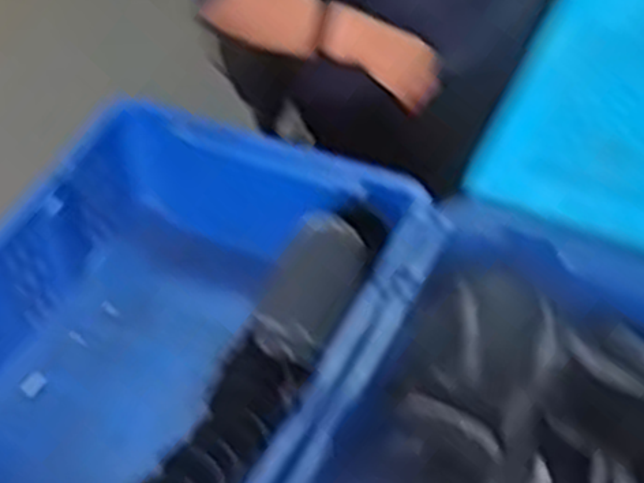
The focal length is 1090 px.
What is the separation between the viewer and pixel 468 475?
1.228 meters

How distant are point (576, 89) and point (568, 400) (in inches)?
17.70

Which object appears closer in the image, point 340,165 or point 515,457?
point 515,457

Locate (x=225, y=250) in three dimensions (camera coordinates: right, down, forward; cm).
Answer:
(-12.1, 1.1, 135.9)

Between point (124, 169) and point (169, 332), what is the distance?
0.214 metres

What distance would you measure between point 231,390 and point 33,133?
0.905 metres

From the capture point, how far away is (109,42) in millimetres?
1867

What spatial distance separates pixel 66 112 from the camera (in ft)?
6.061

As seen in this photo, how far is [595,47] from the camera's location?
1.556m

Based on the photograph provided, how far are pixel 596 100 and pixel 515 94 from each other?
0.104 meters

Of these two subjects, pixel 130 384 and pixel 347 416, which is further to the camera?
pixel 130 384

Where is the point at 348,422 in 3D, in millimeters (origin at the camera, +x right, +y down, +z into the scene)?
(26, 180, 1085)

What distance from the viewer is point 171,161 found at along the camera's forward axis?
1.355 m

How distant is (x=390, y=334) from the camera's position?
115.8cm

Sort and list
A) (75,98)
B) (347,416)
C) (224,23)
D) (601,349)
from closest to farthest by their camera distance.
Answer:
(347,416)
(601,349)
(224,23)
(75,98)

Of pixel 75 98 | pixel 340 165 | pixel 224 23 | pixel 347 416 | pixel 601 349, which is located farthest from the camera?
pixel 75 98

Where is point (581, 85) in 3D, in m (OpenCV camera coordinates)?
(0.336, -0.203, 1.477)

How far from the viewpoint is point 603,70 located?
59.57 inches

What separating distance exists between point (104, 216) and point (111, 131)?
110 millimetres

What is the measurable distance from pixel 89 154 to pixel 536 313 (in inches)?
22.53

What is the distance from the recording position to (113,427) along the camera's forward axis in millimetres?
1313

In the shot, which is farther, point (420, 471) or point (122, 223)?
point (122, 223)

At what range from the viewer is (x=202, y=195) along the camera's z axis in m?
1.360
